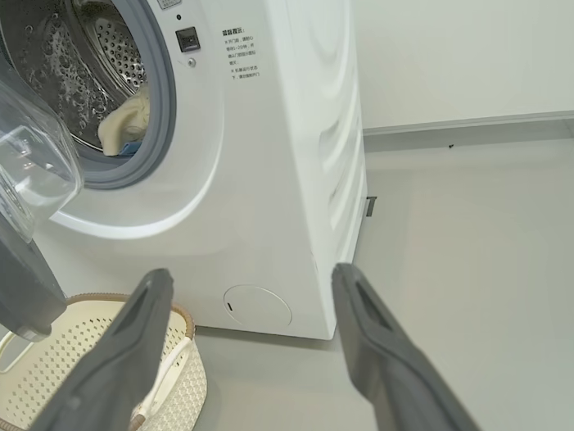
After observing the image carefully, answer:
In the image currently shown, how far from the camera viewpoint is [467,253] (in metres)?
0.801

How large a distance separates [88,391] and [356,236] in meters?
0.806

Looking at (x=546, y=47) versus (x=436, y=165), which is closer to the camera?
(x=546, y=47)

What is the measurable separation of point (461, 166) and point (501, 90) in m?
0.193

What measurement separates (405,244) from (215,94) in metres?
0.553

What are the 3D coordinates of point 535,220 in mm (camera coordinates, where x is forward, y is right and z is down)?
(849, 501, 11)

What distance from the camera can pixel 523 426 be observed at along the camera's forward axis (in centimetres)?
50.3

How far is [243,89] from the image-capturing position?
0.429 m

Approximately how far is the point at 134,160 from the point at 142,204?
7.5 centimetres

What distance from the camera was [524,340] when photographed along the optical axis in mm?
612

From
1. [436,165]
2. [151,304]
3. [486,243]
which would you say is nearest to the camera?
[151,304]

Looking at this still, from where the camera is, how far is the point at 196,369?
1.789 ft

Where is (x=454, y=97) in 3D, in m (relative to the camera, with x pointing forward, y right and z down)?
(1.056, 0.411, -0.289)

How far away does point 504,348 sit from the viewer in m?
0.607

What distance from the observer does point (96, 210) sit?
0.627 m

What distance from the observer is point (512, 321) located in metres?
0.647

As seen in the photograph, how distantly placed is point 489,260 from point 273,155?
0.523 m

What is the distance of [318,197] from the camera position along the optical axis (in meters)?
0.531

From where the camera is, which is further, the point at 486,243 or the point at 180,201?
the point at 486,243

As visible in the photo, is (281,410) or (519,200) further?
(519,200)

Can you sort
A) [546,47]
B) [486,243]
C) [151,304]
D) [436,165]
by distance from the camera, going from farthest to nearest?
[436,165]
[546,47]
[486,243]
[151,304]

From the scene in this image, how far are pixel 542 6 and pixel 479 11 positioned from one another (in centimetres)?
12.4

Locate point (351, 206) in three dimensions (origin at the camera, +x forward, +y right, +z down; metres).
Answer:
(0.788, 0.122, -0.016)
